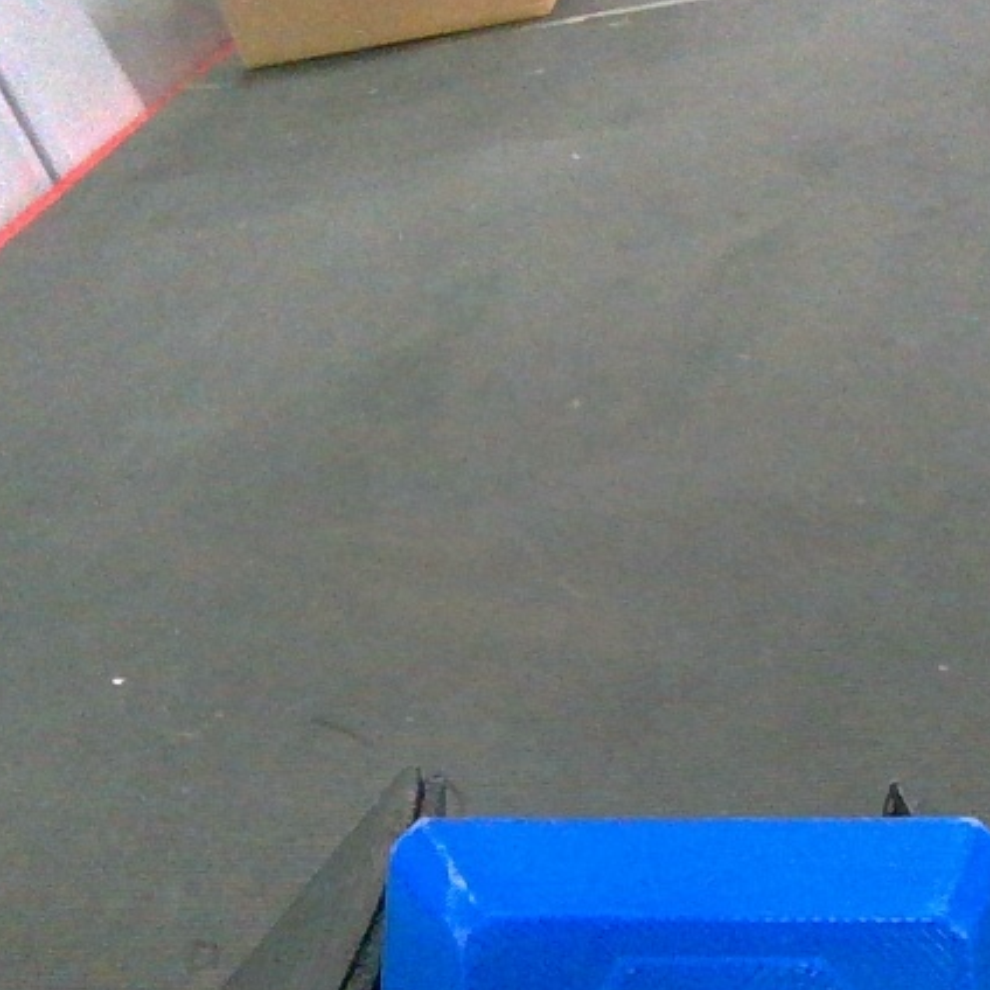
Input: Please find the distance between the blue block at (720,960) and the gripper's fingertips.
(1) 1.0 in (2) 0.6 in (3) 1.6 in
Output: 3
